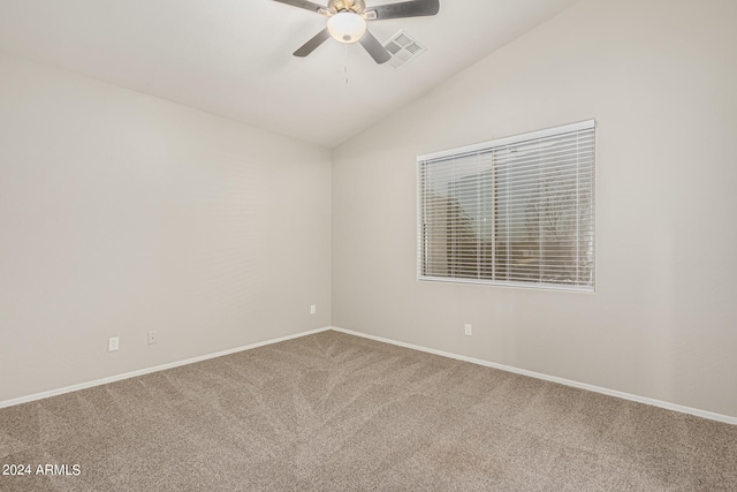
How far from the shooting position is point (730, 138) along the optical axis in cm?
239

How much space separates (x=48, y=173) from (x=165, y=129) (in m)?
1.02

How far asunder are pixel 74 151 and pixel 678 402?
5046mm

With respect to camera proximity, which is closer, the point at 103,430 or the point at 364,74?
the point at 103,430

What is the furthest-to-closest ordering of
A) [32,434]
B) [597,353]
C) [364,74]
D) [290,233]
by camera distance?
[290,233] → [364,74] → [597,353] → [32,434]

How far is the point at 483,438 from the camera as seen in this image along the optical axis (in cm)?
220

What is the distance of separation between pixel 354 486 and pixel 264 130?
151 inches

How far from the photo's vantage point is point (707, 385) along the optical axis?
8.11ft

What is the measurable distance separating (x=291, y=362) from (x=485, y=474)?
7.47 ft

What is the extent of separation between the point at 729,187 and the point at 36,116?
5.05 meters

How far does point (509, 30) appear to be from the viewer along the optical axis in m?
3.21

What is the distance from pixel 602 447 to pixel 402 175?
3.12 m

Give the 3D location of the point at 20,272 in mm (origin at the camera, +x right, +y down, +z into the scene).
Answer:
(-2624, 199, 2684)

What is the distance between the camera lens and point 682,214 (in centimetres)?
255

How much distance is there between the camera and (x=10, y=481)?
5.83ft

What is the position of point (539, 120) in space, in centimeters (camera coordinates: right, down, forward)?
(155, -114, 322)

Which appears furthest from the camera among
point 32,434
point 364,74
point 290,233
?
point 290,233

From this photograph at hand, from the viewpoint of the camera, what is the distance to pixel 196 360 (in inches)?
145

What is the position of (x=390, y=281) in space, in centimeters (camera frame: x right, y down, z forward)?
(28, 44, 439)

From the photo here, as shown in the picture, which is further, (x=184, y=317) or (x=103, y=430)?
(x=184, y=317)

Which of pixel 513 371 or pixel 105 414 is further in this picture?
pixel 513 371

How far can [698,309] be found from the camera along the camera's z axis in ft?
8.21

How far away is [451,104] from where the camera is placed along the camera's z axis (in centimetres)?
382
